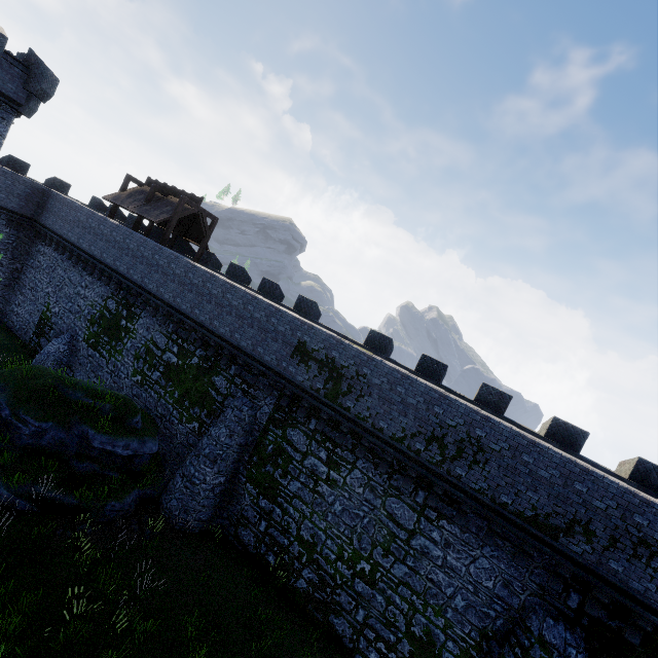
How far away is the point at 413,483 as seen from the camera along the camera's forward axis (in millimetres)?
12195

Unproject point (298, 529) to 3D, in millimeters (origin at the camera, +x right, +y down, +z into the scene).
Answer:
(-1259, 8343, 13656)

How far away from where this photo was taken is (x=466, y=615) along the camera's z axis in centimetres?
1096

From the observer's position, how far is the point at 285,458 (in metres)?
14.4

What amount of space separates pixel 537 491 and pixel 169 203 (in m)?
24.3

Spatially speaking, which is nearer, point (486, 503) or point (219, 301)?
point (486, 503)

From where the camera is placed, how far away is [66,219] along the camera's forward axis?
75.8ft

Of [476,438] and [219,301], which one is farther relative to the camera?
[219,301]

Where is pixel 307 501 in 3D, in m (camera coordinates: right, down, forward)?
(-0.88, 7.16, 13.69)

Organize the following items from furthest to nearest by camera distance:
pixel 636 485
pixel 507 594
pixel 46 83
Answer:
1. pixel 46 83
2. pixel 636 485
3. pixel 507 594

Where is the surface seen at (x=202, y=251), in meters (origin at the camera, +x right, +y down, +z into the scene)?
(-8.76, -5.35, 22.69)

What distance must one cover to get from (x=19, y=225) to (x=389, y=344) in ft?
94.2

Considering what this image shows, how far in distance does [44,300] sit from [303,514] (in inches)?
936

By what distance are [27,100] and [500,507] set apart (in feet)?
106

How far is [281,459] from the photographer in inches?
569

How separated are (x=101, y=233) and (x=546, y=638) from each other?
28.4 m

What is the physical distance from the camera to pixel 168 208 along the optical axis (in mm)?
20891

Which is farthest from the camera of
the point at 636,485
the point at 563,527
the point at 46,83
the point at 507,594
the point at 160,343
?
the point at 46,83

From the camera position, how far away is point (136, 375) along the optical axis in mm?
18766

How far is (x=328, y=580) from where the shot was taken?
12.9 meters

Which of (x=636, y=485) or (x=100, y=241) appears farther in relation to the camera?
(x=100, y=241)

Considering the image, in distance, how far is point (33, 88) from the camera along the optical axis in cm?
1978

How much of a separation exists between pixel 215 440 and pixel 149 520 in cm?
366
